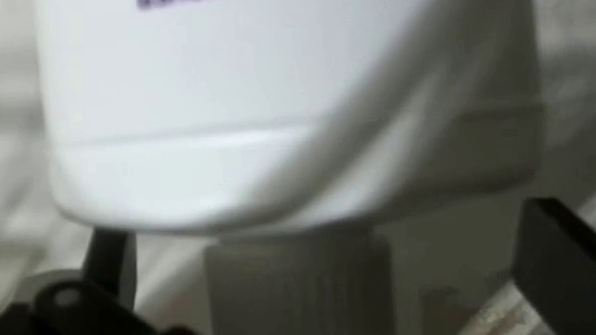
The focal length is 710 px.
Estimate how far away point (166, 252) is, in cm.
34.7
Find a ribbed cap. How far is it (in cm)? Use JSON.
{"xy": [303, 309], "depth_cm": 11.2}
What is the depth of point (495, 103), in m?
0.092
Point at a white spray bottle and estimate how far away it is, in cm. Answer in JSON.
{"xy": [289, 51], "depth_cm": 8.5}
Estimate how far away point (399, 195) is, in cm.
8.9
